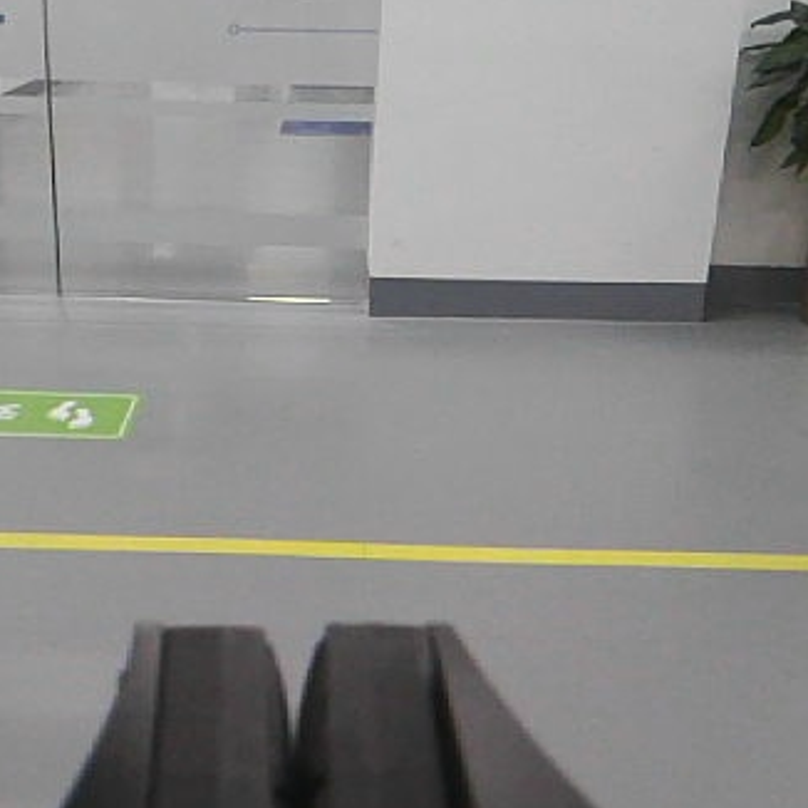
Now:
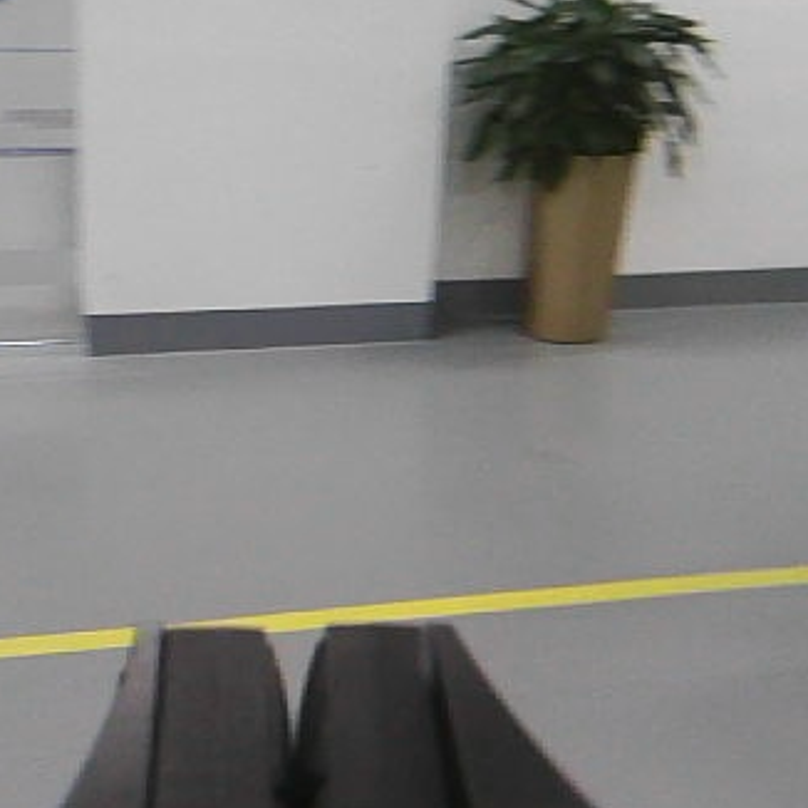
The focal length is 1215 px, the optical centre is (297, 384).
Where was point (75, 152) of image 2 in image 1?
[371, 126]
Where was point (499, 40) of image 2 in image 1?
[794, 26]
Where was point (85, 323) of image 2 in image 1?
[370, 285]
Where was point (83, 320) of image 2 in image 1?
[368, 282]
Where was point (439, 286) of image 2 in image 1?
[716, 269]
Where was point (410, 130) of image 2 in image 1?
[696, 113]
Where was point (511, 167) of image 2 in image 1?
[799, 153]
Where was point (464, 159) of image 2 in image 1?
[749, 144]
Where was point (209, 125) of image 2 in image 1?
[496, 103]
